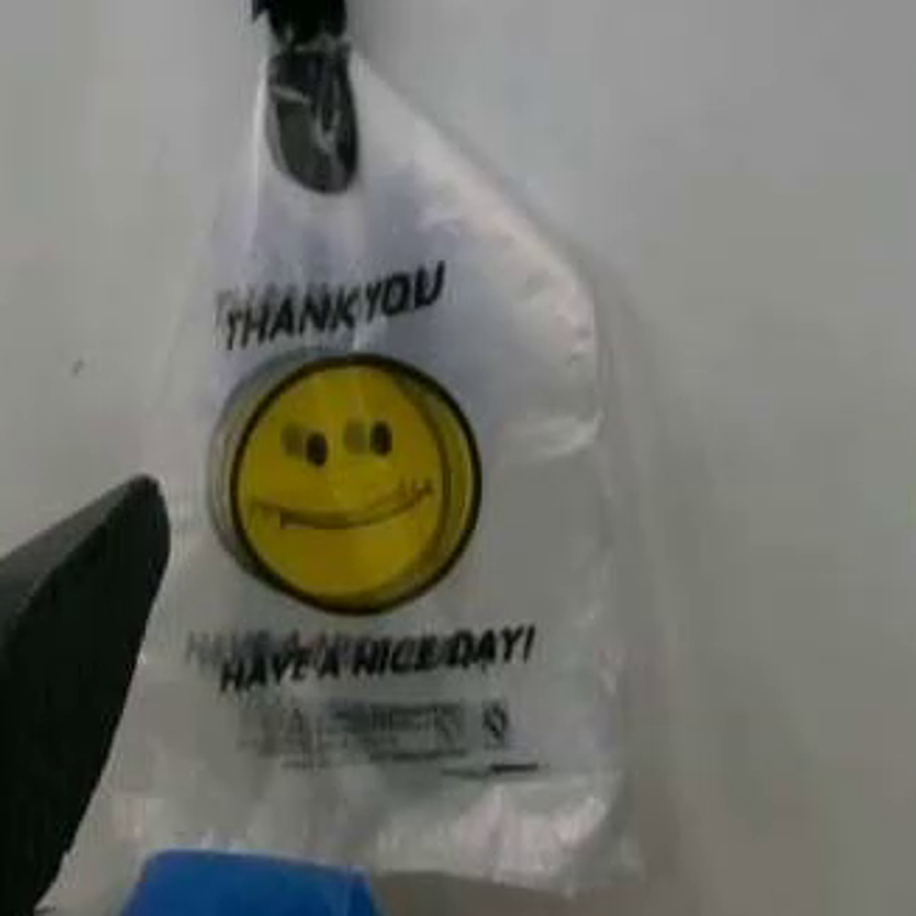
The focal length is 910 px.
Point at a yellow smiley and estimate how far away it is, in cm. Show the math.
Location: (343, 458)
Edge pixels: (214, 484), (477, 484)
Size in pixels = 477 - 214 = 263 px
Actual size: about 16.7 cm
Distance = focal length * actual size / size in pixels = 910 * 16.7 / 263 = 57.8 cm
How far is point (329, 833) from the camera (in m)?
0.558
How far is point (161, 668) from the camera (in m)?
0.592
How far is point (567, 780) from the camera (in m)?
0.508
